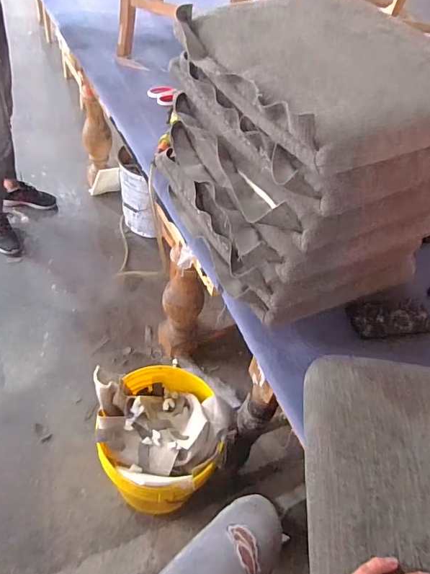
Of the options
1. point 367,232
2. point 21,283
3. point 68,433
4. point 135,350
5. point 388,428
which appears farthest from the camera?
point 21,283

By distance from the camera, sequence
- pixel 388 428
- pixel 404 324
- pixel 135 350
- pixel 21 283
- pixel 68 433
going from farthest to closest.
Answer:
pixel 21 283
pixel 135 350
pixel 68 433
pixel 404 324
pixel 388 428

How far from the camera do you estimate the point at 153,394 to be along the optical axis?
1130mm

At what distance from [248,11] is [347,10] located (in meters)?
0.18

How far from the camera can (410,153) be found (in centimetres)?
57.8

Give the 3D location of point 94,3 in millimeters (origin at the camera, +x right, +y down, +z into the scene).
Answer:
(-466, -1081, 1586)

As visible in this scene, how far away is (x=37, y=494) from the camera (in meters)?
1.13

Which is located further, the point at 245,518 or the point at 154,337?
the point at 154,337

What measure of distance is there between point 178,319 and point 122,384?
36.2 centimetres

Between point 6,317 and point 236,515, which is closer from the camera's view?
point 236,515

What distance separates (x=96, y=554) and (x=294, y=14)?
1.32 m

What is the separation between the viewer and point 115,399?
0.99 m

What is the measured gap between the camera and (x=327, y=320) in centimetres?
76.8

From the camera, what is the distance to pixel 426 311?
0.79m

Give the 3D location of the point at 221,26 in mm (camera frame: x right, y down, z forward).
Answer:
(9, -416, 670)

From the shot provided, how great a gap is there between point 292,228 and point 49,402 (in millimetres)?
1099

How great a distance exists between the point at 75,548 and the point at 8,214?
1.34 m

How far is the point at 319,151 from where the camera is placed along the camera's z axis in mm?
512

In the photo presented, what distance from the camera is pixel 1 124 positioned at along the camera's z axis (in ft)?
4.79

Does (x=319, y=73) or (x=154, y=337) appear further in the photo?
(x=154, y=337)

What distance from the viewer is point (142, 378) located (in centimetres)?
110.1

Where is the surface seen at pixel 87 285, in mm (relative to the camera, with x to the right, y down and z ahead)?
(-528, -5, 1654)

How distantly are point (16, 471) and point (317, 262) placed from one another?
1.09 metres
